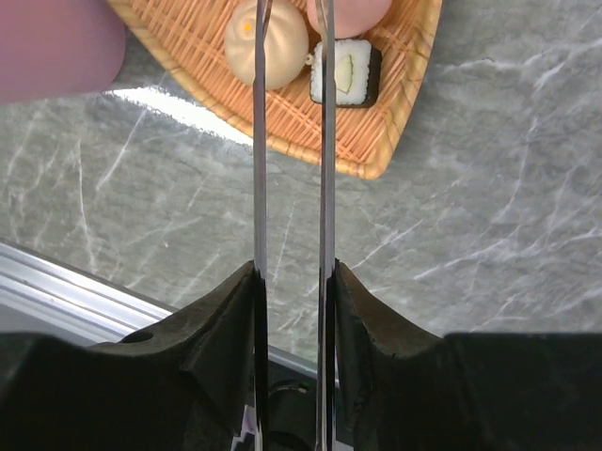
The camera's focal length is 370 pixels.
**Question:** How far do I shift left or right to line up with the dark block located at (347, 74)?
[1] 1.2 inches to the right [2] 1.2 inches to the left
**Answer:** 1

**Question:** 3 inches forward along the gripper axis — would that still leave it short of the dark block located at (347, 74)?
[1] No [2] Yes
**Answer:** 2

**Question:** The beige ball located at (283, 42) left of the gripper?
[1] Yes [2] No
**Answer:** 1

